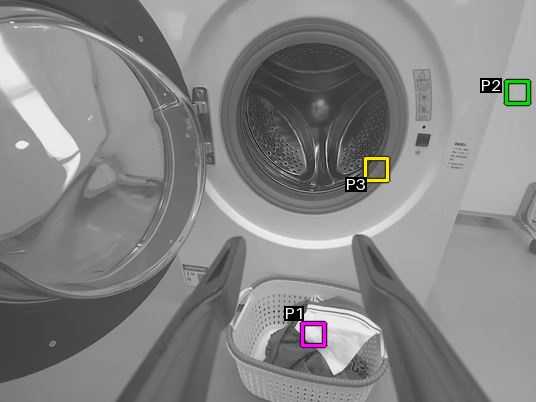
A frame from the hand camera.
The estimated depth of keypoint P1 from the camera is 20.9 inches.
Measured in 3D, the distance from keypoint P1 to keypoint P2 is 44.7 inches.
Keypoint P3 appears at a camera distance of 20.6 inches.
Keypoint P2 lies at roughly 36.0 inches from the camera.
